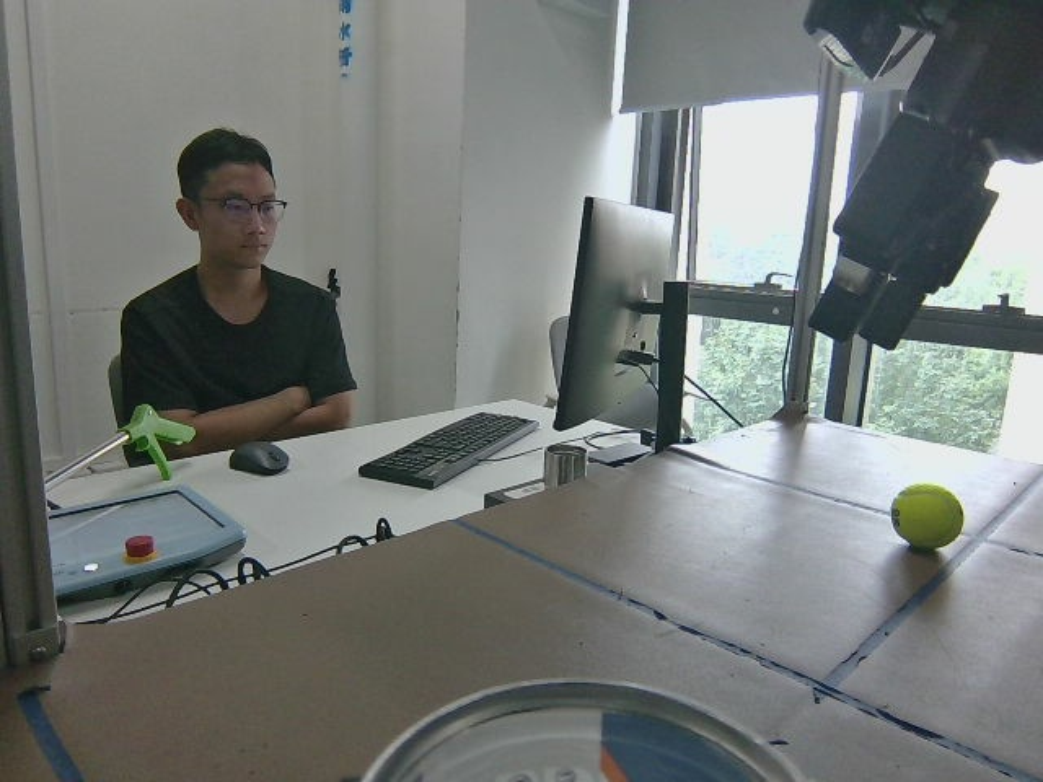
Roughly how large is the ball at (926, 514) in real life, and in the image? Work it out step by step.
Physical span ≈ 6.4 cm
Endpoints: (926, 484), (926, 548)
Span in the image = 548 - 484 = 64 px
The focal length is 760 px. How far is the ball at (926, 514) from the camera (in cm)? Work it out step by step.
Depth = focal length · physical span / span in the image = 760 · 6.4 / 64 = 76.0 cm
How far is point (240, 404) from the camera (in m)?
1.581
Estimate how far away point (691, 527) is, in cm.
81.5
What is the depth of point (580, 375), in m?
1.074
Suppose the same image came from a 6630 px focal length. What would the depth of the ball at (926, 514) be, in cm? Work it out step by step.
Depth = focal length · physical span / span in the image = 6630 · 6.4 / 64 = 663.0 cm
